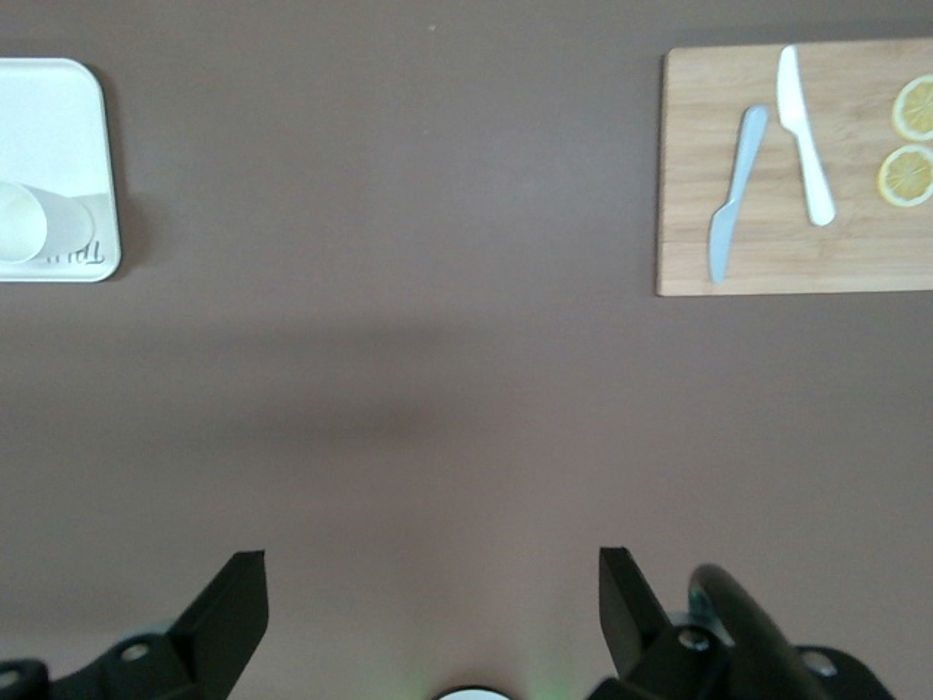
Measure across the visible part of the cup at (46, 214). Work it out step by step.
Actual size ≈ 6.5 cm
Endpoints: (46, 191), (46, 257)
Size in the image = 257 - 191 = 66 px
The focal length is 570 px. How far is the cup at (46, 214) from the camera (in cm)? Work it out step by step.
Distance = focal length * actual size / size in the image = 570 * 6.5 / 66 = 56.1 cm
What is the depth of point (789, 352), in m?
0.606
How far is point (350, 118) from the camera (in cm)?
57.1
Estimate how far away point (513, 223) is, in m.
0.588
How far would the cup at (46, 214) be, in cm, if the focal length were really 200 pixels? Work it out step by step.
Distance = focal length * actual size / size in the image = 200 * 6.5 / 66 = 19.7 cm
